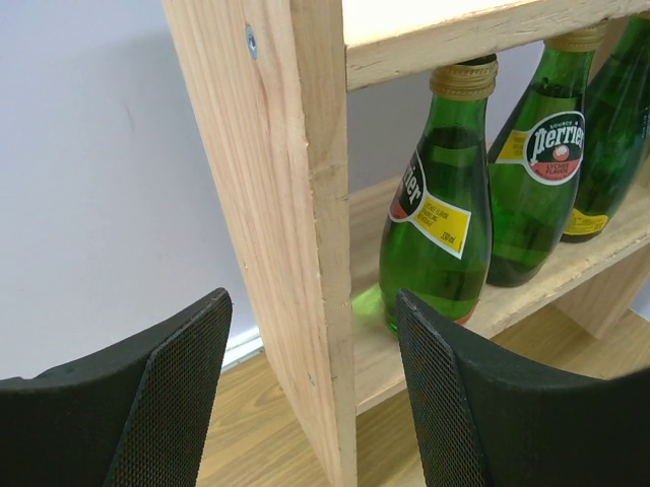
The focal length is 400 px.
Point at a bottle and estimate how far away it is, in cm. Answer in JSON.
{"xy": [437, 240], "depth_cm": 21.1}
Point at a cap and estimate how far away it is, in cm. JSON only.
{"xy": [470, 80], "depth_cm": 16.8}
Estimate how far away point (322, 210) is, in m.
0.139
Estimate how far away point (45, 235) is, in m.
0.349
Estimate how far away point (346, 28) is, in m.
0.120
